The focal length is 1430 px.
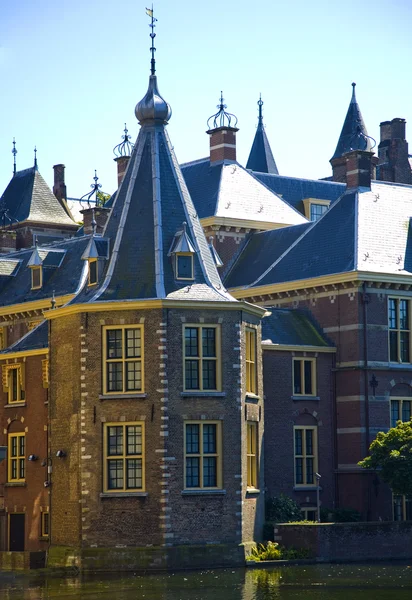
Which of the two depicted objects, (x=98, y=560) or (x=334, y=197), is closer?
(x=98, y=560)

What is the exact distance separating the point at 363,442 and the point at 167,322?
11.6 m

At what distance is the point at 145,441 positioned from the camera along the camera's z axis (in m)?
45.9

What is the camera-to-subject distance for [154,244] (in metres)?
47.6

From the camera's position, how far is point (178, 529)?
4544cm

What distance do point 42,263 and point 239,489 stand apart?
69.5 ft

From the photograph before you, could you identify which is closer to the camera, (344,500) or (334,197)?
(344,500)

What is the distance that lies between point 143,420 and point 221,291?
17.6ft

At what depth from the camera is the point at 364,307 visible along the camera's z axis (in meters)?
54.8

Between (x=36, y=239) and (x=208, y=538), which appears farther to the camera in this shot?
(x=36, y=239)

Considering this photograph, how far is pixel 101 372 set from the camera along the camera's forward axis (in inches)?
1834

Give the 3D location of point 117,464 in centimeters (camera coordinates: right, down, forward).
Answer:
(-286, 532, 4616)

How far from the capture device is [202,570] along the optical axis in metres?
44.7

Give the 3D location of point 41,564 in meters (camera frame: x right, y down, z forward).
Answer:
(-5.44, 8.75, 47.19)

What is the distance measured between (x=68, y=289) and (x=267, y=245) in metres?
8.89

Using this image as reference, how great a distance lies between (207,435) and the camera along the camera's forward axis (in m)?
46.7

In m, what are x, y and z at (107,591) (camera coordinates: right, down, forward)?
(-2.69, 7.97, 39.03)

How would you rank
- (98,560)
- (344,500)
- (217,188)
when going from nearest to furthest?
(98,560) → (344,500) → (217,188)

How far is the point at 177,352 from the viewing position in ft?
152

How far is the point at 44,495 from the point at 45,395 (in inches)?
145

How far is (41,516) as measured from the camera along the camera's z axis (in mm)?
52750

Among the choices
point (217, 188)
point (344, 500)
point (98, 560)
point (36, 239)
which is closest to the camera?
point (98, 560)

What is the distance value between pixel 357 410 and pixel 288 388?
2.92 metres
